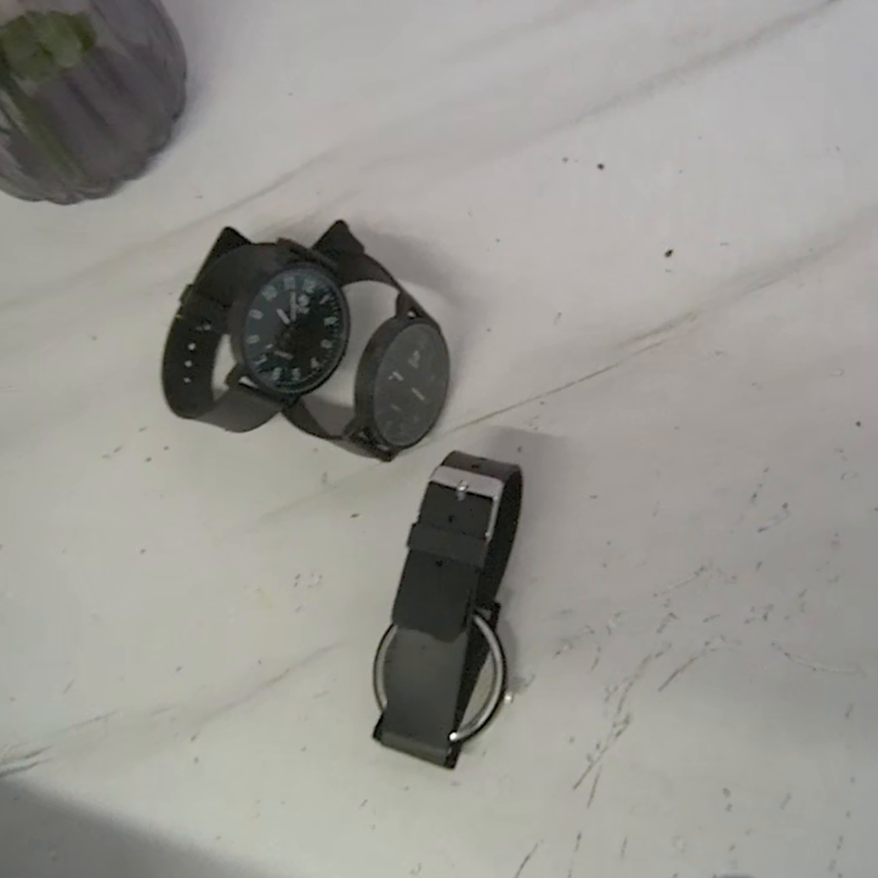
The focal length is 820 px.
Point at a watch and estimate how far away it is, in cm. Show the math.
Position in the image: (265, 300)
Opposite edges: (233, 431), (285, 240)
Size in pixels = sqrt((285 - 233)^2 + (431 - 240)^2) = 198 px
Real size: about 6.1 cm
Distance = focal length * real size / size in pixels = 820 * 6.1 / 198 = 25.3 cm
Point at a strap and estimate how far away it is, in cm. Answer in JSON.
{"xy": [459, 543], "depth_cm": 22.7}
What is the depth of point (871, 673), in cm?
22.7
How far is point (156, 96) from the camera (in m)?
0.33
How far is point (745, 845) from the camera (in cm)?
21.9
